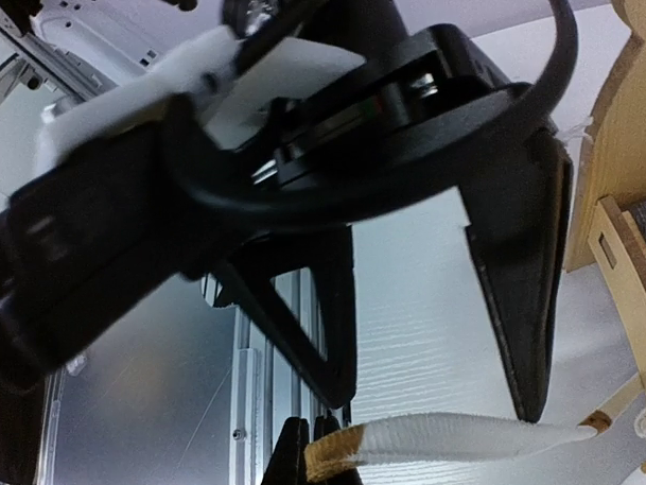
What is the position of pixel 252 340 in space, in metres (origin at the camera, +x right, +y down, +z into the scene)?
(-0.070, 0.098, 0.351)

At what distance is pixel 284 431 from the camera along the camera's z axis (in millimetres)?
82

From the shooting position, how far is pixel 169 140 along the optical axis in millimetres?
52

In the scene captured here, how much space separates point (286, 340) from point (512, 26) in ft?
1.75

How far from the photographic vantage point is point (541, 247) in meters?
0.07

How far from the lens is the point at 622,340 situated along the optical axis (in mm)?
201

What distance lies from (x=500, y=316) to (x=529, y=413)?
0.04m

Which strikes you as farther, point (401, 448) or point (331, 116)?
point (331, 116)

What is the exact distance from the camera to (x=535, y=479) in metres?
0.19

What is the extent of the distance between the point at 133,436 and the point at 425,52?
485mm

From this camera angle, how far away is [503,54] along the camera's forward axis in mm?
389

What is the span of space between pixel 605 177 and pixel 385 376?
0.721ft

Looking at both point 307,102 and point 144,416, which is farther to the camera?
point 144,416

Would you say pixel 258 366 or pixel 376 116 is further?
pixel 258 366

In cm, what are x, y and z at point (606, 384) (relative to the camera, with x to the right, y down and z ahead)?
(20.5, 10.1, 19.4)

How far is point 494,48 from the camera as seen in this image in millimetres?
401

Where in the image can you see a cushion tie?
[463,438]

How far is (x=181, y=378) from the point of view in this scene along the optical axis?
0.37 meters
